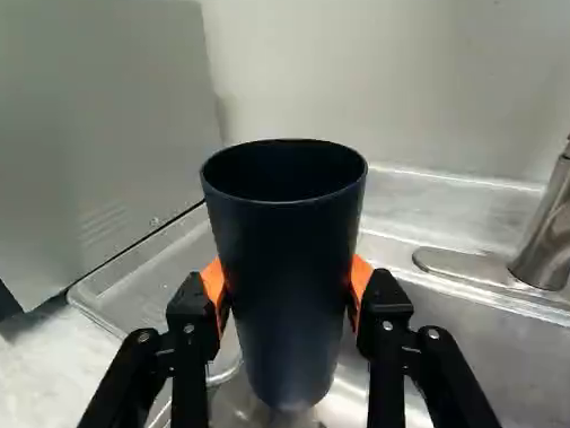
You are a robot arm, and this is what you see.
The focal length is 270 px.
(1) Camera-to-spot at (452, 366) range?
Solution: I'd say 0.105m.
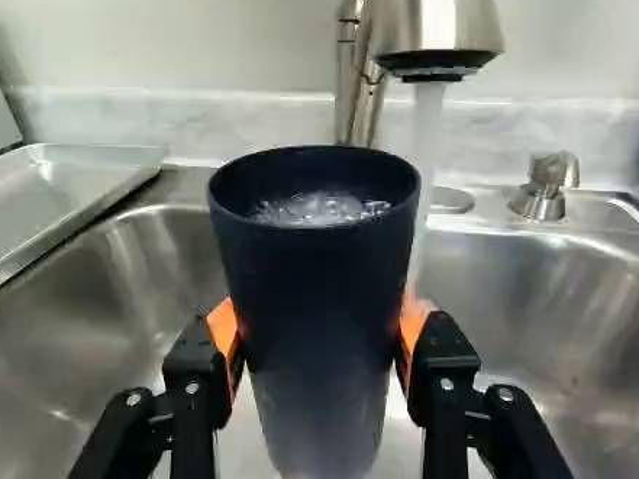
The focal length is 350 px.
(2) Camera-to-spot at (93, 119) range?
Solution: I'd say 0.494m.
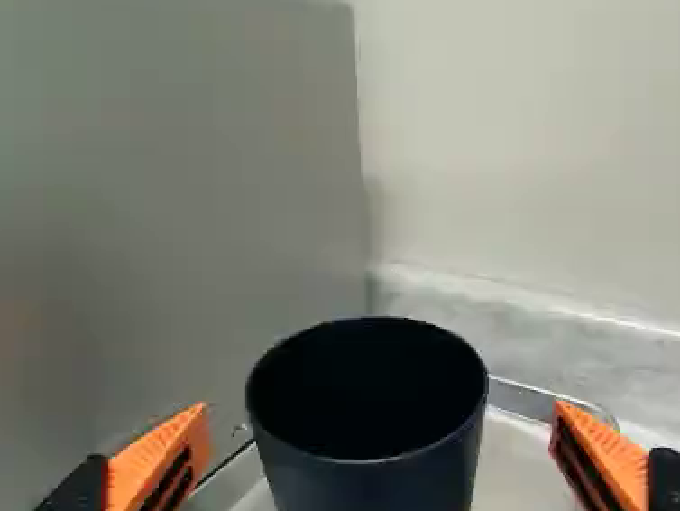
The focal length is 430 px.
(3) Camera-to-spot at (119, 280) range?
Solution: I'd say 0.228m.
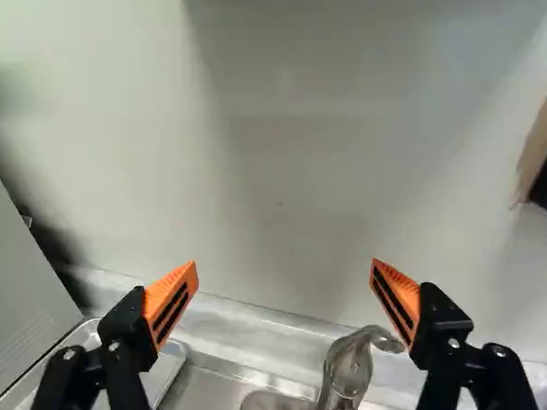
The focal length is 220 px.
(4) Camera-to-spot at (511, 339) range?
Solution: I'd say 0.271m.
